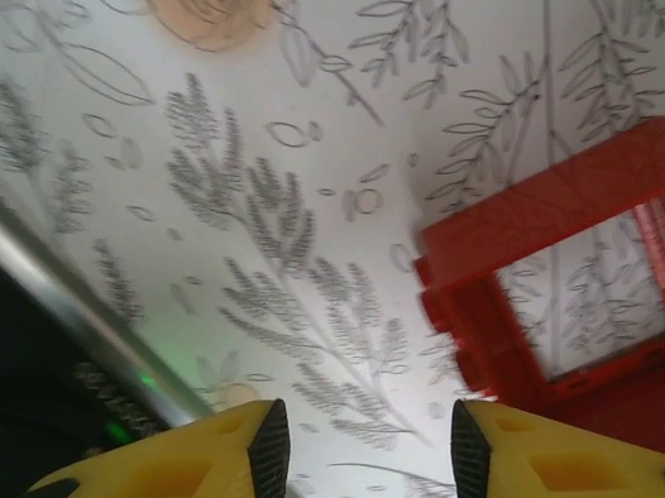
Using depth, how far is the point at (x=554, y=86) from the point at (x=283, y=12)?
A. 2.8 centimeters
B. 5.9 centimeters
B
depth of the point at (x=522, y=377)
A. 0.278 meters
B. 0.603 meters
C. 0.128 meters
C
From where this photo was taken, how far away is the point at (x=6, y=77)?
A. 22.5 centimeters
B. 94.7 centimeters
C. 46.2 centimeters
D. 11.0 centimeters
D
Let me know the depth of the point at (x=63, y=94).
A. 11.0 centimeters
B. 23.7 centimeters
A
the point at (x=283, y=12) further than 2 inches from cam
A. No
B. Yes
B
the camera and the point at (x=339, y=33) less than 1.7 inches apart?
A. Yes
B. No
B
